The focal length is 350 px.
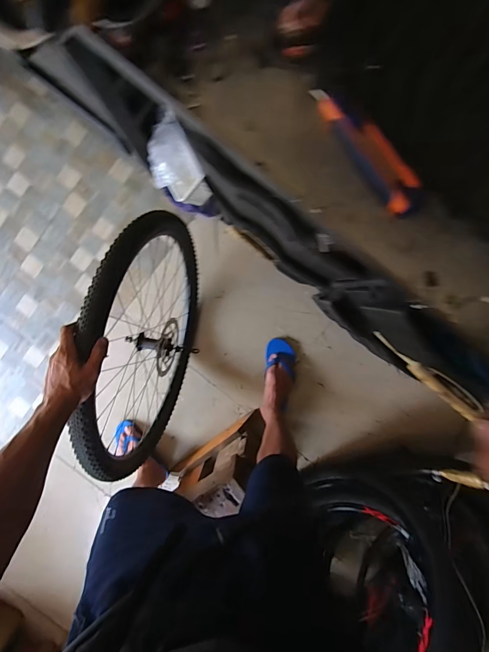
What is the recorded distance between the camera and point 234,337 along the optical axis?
126.1 centimetres

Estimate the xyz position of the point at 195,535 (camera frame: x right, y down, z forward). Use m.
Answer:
(-0.082, 0.347, 0.572)

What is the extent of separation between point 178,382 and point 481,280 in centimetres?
97.5

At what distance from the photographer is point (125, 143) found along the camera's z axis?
3.077ft

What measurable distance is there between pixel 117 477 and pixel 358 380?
34.02 inches

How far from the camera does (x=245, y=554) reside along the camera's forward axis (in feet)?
1.74

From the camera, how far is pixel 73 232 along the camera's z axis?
1.23 metres

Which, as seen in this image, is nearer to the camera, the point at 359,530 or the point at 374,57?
the point at 374,57

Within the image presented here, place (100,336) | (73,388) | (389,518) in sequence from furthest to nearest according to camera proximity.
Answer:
(389,518), (100,336), (73,388)

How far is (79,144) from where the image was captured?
1.20 metres

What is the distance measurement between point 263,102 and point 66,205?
3.662 ft

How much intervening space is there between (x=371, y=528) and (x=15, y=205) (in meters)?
1.75

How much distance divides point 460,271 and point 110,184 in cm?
119.0

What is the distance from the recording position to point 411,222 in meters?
0.35

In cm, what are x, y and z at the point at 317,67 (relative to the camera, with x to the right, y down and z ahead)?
(7.2, -25.5, 34.1)

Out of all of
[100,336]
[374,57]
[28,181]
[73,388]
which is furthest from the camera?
[28,181]

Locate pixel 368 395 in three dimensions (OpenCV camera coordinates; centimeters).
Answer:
(45.2, 25.3, 125.6)

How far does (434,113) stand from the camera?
0.34 m

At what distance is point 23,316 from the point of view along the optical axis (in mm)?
1284

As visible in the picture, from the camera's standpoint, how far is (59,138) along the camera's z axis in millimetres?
1200

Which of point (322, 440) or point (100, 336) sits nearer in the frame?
point (100, 336)

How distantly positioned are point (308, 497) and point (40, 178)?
1.44 m

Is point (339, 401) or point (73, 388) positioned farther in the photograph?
point (339, 401)
